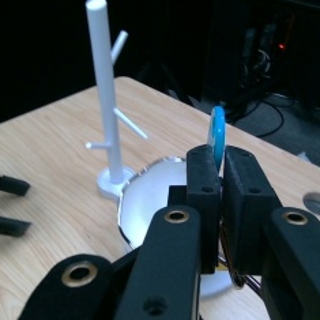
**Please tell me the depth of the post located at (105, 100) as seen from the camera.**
around 36.6 cm

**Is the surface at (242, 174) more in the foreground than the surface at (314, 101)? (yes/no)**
yes

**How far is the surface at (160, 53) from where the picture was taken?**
around 156.7 cm

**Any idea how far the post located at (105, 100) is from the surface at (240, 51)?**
around 139.4 cm

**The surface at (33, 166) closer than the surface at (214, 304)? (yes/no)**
no

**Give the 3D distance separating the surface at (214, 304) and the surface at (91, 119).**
around 42.5 cm

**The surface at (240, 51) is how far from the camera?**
around 156.0 cm

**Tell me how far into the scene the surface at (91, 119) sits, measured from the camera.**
around 61.3 cm

